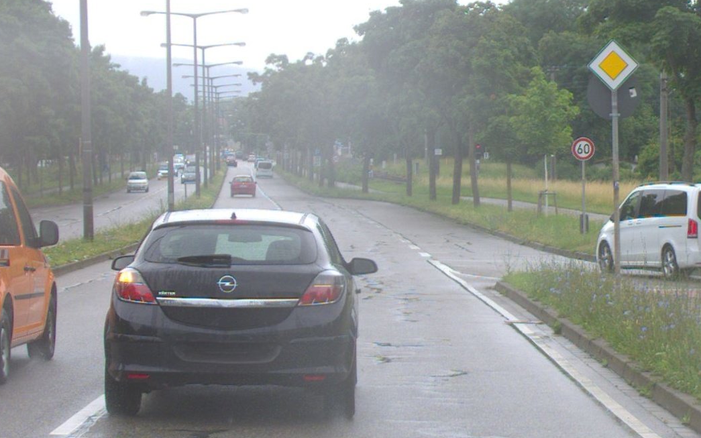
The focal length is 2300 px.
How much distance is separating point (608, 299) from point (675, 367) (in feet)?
19.6

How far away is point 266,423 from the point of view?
1515 centimetres

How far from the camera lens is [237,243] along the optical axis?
47.5ft

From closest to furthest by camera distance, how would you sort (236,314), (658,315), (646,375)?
(236,314)
(646,375)
(658,315)

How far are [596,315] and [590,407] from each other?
906 cm

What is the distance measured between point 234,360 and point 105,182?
130ft

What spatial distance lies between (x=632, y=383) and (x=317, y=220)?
18.1 ft

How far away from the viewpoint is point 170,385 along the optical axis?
14.6m

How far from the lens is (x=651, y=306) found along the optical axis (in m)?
21.7

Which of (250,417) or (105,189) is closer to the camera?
(250,417)

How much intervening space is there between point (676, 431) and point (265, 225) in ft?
10.1

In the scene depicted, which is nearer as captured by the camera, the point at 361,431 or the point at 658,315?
the point at 361,431

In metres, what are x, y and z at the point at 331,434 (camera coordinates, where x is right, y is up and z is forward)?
(-0.12, -1.36, 14.62)

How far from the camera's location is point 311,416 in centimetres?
1615

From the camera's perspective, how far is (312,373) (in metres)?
14.5

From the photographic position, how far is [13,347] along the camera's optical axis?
17.0 m

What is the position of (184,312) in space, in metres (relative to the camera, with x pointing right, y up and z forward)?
(-1.04, -0.58, 14.51)

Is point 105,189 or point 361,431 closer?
point 361,431

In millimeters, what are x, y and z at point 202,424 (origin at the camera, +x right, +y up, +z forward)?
(-956, -1318, 14907)

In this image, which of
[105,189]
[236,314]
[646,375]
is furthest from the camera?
[105,189]

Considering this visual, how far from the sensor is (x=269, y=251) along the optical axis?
1449 centimetres

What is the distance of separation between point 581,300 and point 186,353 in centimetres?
1395

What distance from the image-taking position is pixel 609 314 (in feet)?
79.3
